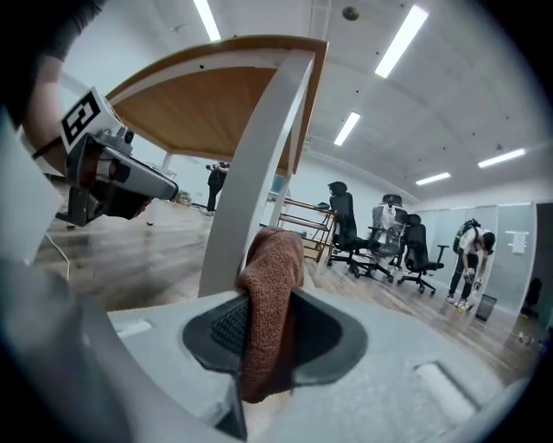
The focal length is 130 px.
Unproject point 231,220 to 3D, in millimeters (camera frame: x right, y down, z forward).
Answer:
(-57, -3, 153)

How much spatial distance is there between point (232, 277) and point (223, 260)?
0.025 meters

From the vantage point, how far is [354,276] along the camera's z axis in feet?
4.485

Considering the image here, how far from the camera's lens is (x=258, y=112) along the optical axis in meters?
0.151

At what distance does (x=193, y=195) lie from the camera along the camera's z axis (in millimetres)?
4026

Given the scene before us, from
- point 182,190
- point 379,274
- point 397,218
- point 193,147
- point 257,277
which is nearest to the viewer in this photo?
point 257,277

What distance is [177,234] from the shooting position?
3.253 feet

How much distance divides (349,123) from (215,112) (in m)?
3.008

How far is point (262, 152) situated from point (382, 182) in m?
5.382

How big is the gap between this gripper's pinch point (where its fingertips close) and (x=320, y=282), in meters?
1.009

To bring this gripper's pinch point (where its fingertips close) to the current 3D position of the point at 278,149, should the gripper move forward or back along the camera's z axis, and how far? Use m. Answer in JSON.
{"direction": "forward", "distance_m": 0.055}

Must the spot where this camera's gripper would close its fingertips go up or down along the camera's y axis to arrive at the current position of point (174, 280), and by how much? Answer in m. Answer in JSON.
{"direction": "down", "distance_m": 0.196}

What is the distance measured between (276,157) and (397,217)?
2.019 metres

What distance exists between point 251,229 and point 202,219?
236.7 cm

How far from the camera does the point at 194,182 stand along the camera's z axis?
390.9cm

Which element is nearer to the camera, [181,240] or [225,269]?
[225,269]

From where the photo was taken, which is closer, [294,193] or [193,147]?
[193,147]

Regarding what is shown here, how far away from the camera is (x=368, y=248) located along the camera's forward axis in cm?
139.4

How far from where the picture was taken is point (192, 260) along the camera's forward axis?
2.240 ft

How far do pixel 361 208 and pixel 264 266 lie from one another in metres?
4.958

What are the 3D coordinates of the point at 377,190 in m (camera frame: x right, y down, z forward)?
(3.679, -1.203, 4.111)

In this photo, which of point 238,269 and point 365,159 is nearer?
point 238,269

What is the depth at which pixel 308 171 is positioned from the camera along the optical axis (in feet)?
13.696

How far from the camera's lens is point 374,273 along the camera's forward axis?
1.672 m

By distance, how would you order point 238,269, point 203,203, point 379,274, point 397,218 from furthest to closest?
1. point 203,203
2. point 379,274
3. point 397,218
4. point 238,269

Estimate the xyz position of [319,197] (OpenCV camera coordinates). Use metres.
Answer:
(1.340, -0.829, 4.120)

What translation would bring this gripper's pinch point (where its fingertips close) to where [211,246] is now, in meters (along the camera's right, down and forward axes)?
(-0.080, -0.023, 0.051)
